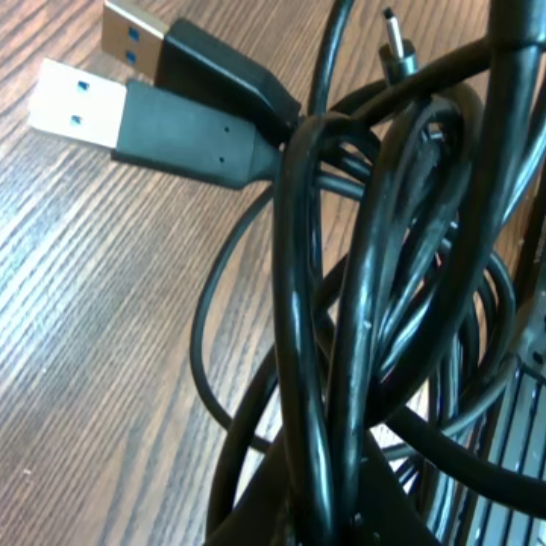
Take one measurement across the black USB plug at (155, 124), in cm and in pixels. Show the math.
True size ≈ 1.4 cm
Edges: (146, 166), (164, 92)
Size in the image = √((164 − 146)² + (166 − 92)²) = 76 px
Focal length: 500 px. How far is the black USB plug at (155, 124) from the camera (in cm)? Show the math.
Depth = focal length × true size / size in the image = 500 × 1.4 / 76 = 9.2 cm
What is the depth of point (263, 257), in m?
0.281
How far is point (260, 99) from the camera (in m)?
0.096
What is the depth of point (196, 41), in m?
0.093
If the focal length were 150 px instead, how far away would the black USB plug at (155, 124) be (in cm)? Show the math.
Depth = focal length × true size / size in the image = 150 × 1.4 / 76 = 2.8 cm
